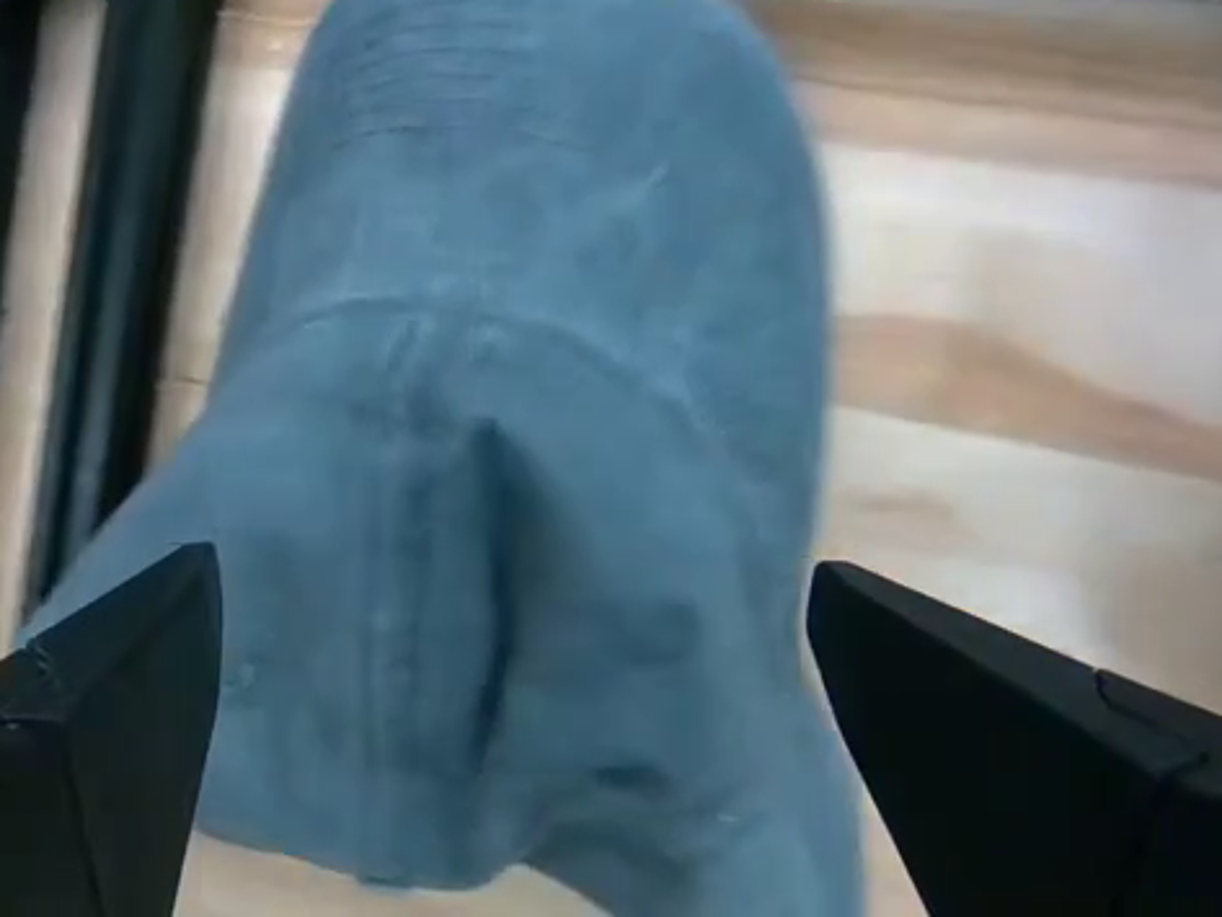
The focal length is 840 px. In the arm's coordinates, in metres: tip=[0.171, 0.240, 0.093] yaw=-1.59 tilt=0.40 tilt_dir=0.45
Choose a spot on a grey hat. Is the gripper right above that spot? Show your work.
Grey hat: pixel (486, 473)
Where the gripper would land: (591, 577)
Error right in the image ≈ -0.017 m
Error up in the image ≈ 0.017 m
Image right, in the arm's axes = (cos(yaw), sin(yaw)) = (cos(-1.59), sin(-1.59)) = (-0.019, -1.000)
Image up, in the arm's axes = (-sin(yaw), cos(yaw)) = (1.000, -0.019)
Move = error right * image right + error up * image up = -0.017 * (-0.019, -1.000) + 0.017 * (1.000, -0.019) = (0.017, 0.017) m
Goal = tip + move = (0.171, 0.240) + (0.017, 0.017) = (0.188, 0.257) m
Length of the move = sqrt(0.017^2 + 0.017^2) = 0.024 m
Lined up (within 0.02 m)? 0.024 >= 0.02, so no
